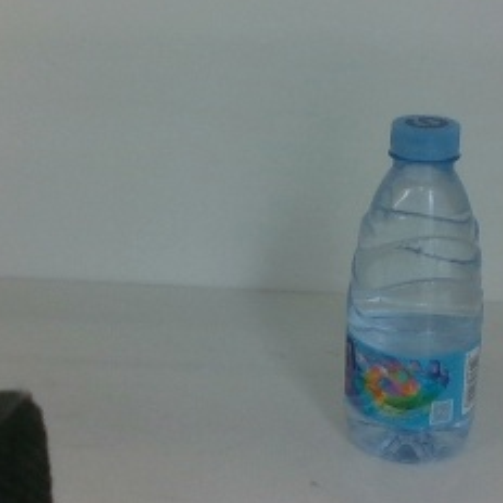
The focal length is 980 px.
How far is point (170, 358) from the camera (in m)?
0.583
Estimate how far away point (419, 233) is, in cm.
45.2
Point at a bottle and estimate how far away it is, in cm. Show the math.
Location: (417, 261)
Edge pixels: (408, 461), (423, 116)
Size in the image = √((423 - 408)² + (461 - 116)²) = 345 px
Real size ≈ 16.9 cm
Distance from the camera = focal length × real size / size in the image = 980 × 16.9 / 345 = 48.0 cm
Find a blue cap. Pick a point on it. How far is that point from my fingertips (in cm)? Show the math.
Where the fingertips would meet: at (349, 455), depth ≈ 11.9 cm
Blue cap: at (421, 131), depth ≈ 43.9 cm
Ahead = object depth - fingertip depth = 43.9 - 11.9 = 32.0 cm
Right of the fingertips ≈ 5.0 cm
Down from the fingertips ≈ -6.0 cm
Straight-line distance = √(ahead² + right² + down²) = √(32.0² + 5.0² + (-6.0)²) = 32.9 cm
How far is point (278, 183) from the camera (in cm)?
65.6
